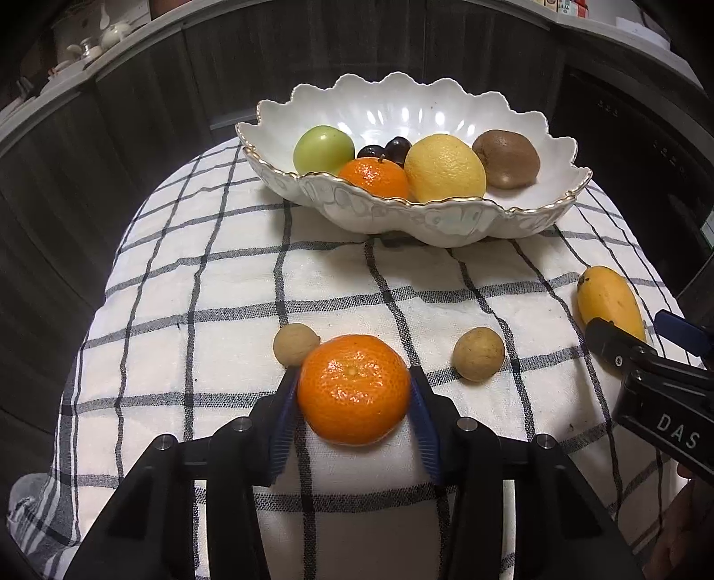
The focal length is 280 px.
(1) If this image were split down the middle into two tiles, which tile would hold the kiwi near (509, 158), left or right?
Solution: right
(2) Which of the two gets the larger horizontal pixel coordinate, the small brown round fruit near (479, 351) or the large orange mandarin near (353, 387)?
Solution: the small brown round fruit
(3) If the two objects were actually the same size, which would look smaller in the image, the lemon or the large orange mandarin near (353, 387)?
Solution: the lemon
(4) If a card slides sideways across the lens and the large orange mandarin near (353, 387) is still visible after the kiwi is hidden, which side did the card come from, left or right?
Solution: right
